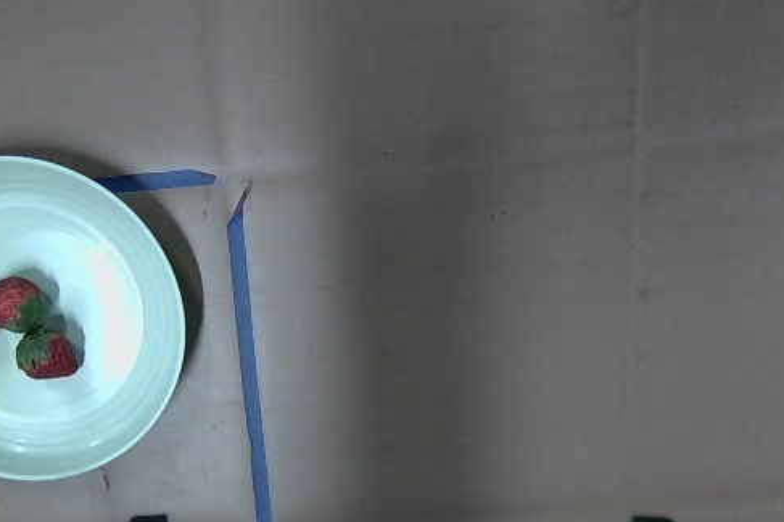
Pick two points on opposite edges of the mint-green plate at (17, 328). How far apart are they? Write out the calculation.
Physical size ≈ 20.7 cm
Edge pixels: (17, 158), (17, 479)
Apparent size = 479 − 158 = 321 px
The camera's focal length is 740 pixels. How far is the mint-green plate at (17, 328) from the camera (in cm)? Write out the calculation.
Distance = focal length × physical size / apparent size = 740 × 20.7 / 321 = 47.7 cm
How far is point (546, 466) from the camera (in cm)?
51.4
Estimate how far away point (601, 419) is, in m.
0.507
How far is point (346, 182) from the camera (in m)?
0.468
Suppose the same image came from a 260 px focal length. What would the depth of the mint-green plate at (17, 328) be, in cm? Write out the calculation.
Distance = focal length × physical size / apparent size = 260 × 20.7 / 321 = 16.8 cm
